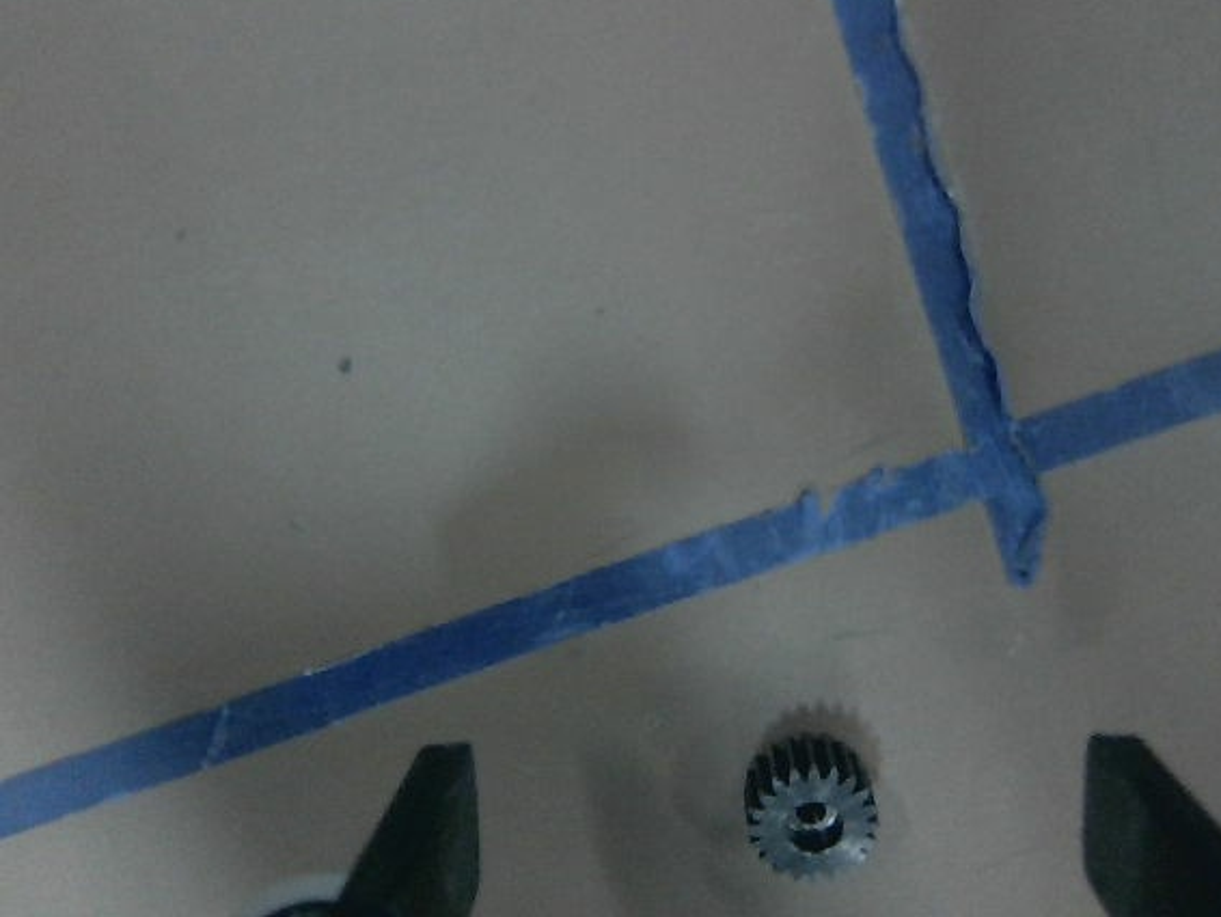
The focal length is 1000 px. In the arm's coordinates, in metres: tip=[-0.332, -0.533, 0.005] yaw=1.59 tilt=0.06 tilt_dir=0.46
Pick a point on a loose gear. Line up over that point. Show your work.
Loose gear: pixel (810, 816)
Spot straight below the gripper: (766, 722)
Error right in the picture ≈ 0.007 m
Error up in the picture ≈ -0.014 m
Picture right, in the arm's axes = (cos(yaw), sin(yaw)) = (cos(1.59), sin(1.59)) = (-0.019, 1.000)
Picture up, in the arm's axes = (-sin(yaw), cos(yaw)) = (-1.000, -0.019)
Move = error right * picture right + error up * picture up = 0.007 * (-0.019, 1.000) + (-0.014) * (-1.000, -0.019) = (0.014, 0.007) m
Target = tip + move = (-0.332, -0.533) + (0.014, 0.007) = (-0.318, -0.526) m
Distance to move = sqrt(0.014^2 + 0.007^2) = 0.016 m
Already lined up (within 0.02 m)? 0.016 < 0.02, so yes
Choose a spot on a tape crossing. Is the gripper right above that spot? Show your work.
Tape crossing: pixel (997, 471)
Spot straight below the gripper: (766, 722)
Error right in the picture ≈ 0.039 m
Error up in the picture ≈ 0.044 m
Picture right, in the arm's axes = (cos(yaw), sin(yaw)) = (cos(1.59), sin(1.59)) = (-0.019, 1.000)
Picture up, in the arm's axes = (-sin(yaw), cos(yaw)) = (-1.000, -0.019)
Move = error right * picture right + error up * picture up = 0.039 * (-0.019, 1.000) + 0.044 * (-1.000, -0.019) = (-0.045, 0.038) m
Target = tip + move = (-0.332, -0.533) + (-0.045, 0.038) = (-0.377, -0.495) m
Distance to move = sqrt((-0.045)^2 + 0.038^2) = 0.059 m
Lined up (within 0.02 m)? 0.059 >= 0.02, so no
